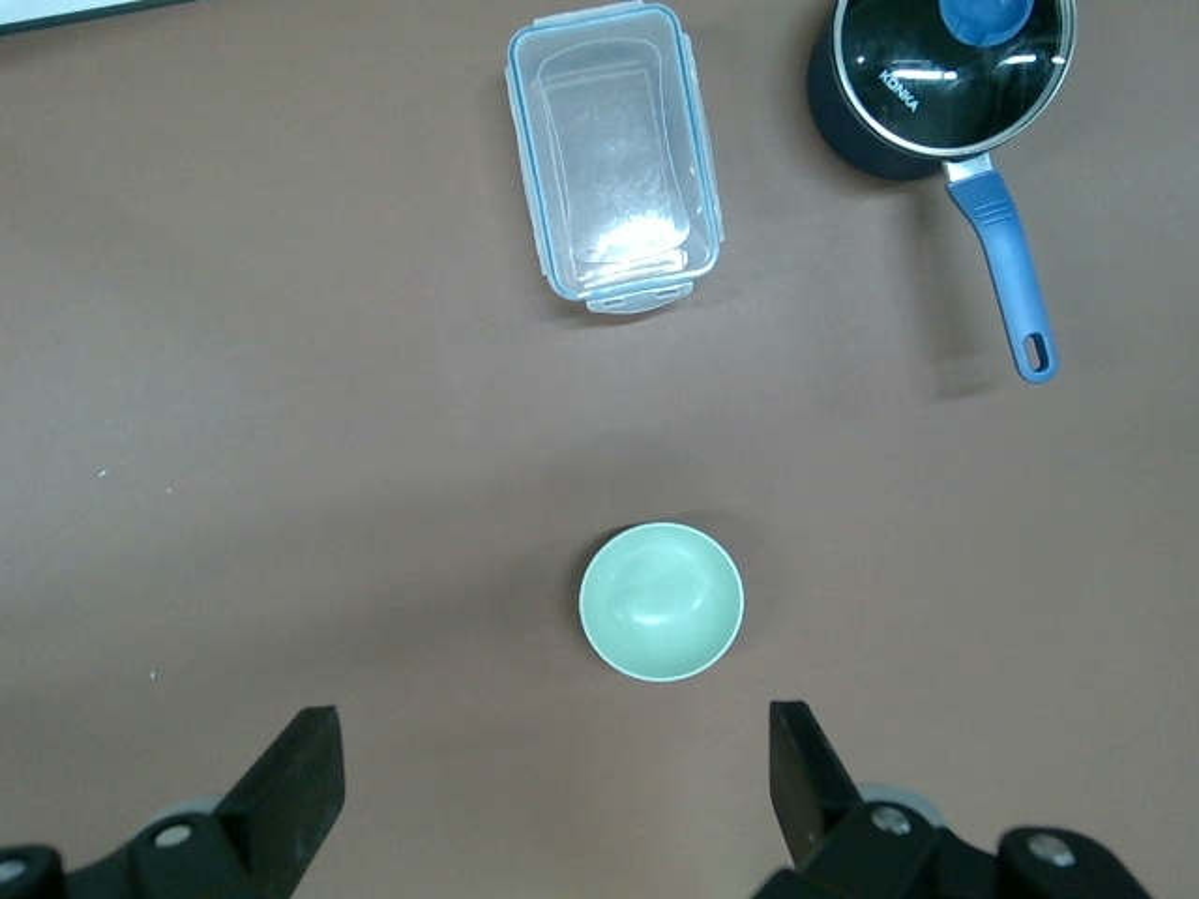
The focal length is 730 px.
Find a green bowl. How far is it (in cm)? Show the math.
Location: (660, 602)
Opposite edges: (579, 603), (744, 603)
Span in pixels = 744 - 579 = 165 px
Actual span ≈ 13.8 cm
Depth = focal length * actual span / span in pixels = 730 * 13.8 / 165 = 61.1 cm
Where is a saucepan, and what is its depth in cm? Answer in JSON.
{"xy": [947, 85], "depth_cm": 51.5}
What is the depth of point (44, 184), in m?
0.597
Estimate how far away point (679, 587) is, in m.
0.628
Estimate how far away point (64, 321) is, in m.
0.610
